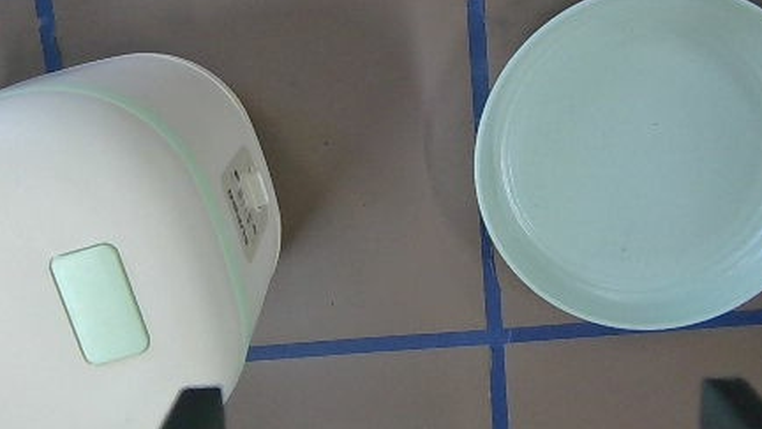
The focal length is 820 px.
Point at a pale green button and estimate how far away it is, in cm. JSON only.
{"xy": [94, 285], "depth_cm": 29.9}
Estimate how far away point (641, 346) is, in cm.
50.2
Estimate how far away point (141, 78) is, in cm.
36.8
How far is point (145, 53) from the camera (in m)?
0.46
